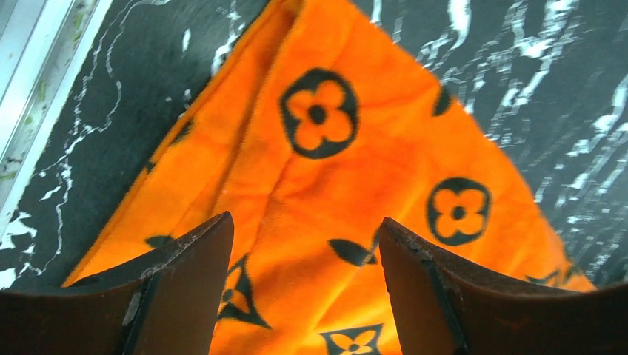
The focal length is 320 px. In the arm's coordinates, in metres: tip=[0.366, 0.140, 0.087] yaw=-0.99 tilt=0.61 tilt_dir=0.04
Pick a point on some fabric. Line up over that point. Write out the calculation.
Fabric: pixel (323, 142)
Spot straight below the gripper: (274, 180)
Error right in the image ≈ 0.031 m
Error up in the image ≈ 0.022 m
Image right, in the arm's axes = (cos(yaw), sin(yaw)) = (cos(-0.99), sin(-0.99)) = (0.549, -0.836)
Image up, in the arm's axes = (-sin(yaw), cos(yaw)) = (0.836, 0.549)
Move = error right × image right + error up × image up = 0.031 × (0.549, -0.836) + 0.022 × (0.836, 0.549) = (0.035, -0.014) m
New position = tip + move = (0.366, 0.140) + (0.035, -0.014) = (0.401, 0.126) m
Length of the move = √(0.035² + (-0.014)²) = 0.038 m
Lined up already (within 0.02 m)? 0.038 ≥ 0.02, so no
